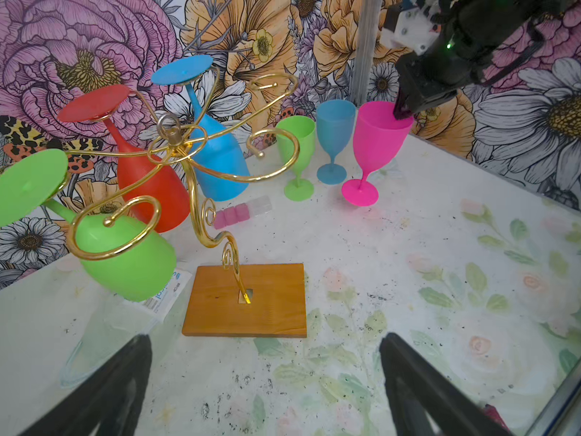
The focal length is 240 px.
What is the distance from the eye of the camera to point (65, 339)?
16.81 inches

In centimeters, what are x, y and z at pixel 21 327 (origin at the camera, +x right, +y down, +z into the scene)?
(-53.6, 20.5, 44.5)

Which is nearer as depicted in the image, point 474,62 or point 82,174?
point 474,62

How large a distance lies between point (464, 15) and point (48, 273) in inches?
33.25

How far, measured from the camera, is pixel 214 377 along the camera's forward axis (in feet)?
1.252

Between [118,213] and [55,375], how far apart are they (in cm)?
38.1

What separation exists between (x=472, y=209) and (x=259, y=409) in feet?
1.775

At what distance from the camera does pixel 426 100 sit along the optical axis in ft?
1.081

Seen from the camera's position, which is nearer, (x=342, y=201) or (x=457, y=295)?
(x=457, y=295)

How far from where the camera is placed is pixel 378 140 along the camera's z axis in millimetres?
398

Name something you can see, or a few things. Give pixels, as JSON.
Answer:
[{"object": "hanging blue glass", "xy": [217, 165]}, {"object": "pink wine glass", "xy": [378, 139]}, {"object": "hanging green glass", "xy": [127, 257]}, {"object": "wine glass rack", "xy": [245, 298]}, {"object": "standing green glass", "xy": [306, 149]}, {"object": "red glass", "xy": [149, 189]}]

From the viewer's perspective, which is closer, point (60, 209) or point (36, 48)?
point (60, 209)

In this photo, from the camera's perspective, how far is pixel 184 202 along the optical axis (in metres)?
0.351

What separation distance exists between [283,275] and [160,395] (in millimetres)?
262

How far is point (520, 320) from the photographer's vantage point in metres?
0.415

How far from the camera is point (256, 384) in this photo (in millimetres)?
374

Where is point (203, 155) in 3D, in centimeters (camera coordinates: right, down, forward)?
(-12.0, -8.0, 32.4)

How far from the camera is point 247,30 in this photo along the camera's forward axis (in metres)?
0.550
